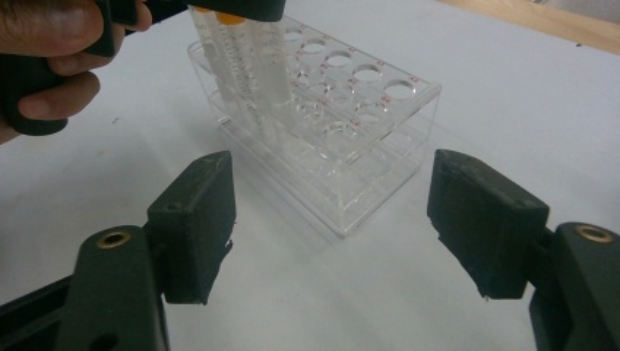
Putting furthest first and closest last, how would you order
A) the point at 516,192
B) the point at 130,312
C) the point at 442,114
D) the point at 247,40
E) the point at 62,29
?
the point at 442,114 > the point at 247,40 > the point at 62,29 > the point at 516,192 > the point at 130,312

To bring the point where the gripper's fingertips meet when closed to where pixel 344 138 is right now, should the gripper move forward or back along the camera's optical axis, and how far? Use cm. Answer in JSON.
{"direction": "forward", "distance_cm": 4.6}

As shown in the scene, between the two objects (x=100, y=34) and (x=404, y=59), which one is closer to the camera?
(x=100, y=34)

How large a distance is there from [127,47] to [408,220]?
0.378 metres

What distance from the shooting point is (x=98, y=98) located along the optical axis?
0.321 m

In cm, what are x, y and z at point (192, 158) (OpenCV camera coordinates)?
(-9.5, -1.4, 25.8)

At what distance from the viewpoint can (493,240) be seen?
7.3 centimetres

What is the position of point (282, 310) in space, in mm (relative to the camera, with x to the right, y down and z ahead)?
(-15, 76, 179)

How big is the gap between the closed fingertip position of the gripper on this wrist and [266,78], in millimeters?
87

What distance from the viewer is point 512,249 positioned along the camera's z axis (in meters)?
0.071

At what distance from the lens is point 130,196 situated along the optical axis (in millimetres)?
239

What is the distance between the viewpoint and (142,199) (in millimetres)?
237

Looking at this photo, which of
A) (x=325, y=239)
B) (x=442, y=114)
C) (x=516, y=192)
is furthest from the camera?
(x=442, y=114)

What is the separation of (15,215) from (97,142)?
0.263 ft

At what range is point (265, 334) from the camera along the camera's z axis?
172 mm

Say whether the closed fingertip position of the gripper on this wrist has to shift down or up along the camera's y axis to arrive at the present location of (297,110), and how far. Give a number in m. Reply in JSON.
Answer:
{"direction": "up", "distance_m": 0.043}

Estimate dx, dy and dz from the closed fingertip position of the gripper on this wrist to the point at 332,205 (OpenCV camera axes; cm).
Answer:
(0.6, 1.3, 9.5)

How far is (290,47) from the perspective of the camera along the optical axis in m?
0.217

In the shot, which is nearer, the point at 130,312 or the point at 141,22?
the point at 130,312

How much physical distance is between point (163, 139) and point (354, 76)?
17.8 centimetres

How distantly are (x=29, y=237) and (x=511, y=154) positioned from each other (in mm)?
350

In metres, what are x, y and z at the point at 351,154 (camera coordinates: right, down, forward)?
(0.020, -0.010, 0.151)

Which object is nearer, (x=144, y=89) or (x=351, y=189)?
(x=351, y=189)

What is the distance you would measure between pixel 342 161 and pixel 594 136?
21.0 cm

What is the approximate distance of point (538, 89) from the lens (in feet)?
0.874

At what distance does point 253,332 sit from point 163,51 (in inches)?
12.96

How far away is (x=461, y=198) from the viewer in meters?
0.083
